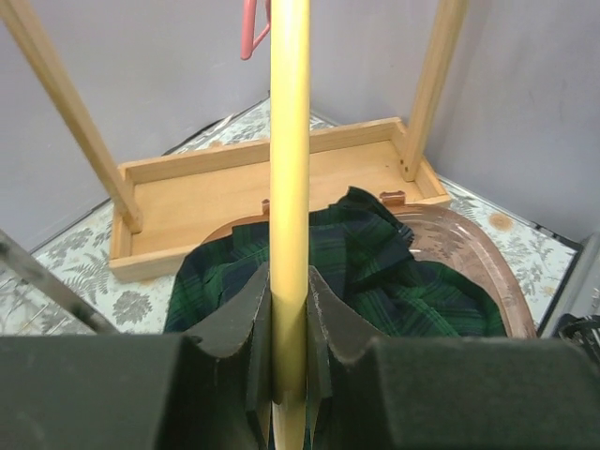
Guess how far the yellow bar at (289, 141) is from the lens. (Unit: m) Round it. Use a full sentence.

The camera sees the yellow bar at (289, 141) at a depth of 0.10 meters.

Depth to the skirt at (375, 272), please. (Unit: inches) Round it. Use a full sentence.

The skirt at (375, 272) appears at a camera distance of 16 inches.

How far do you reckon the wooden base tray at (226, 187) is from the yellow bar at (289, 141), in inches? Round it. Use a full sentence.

The vector from the wooden base tray at (226, 187) to the yellow bar at (289, 141) has a length of 25 inches.

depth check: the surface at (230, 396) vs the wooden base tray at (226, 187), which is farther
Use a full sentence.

Looking at the surface at (230, 396) and the wooden base tray at (226, 187), the one further back is the wooden base tray at (226, 187).

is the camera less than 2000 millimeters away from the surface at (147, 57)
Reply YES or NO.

YES.

